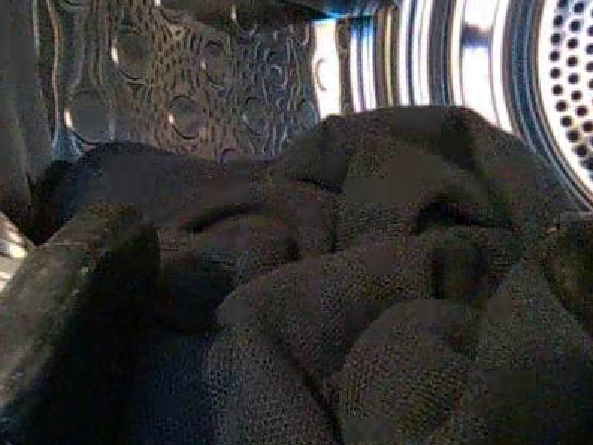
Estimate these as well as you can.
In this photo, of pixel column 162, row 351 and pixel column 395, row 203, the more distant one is pixel column 395, row 203.
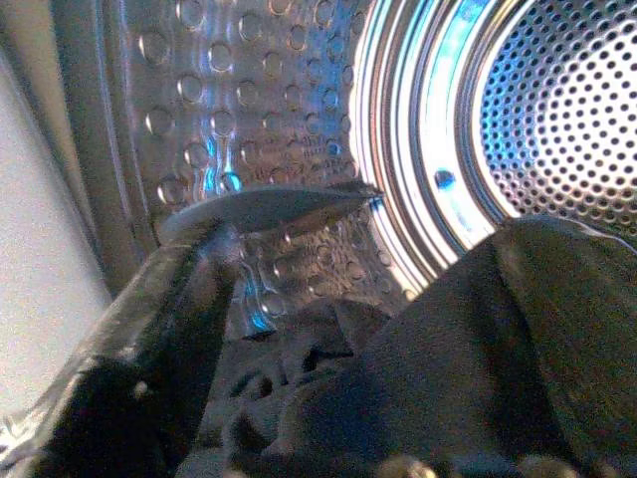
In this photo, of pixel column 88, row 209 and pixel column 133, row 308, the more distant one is pixel column 88, row 209.
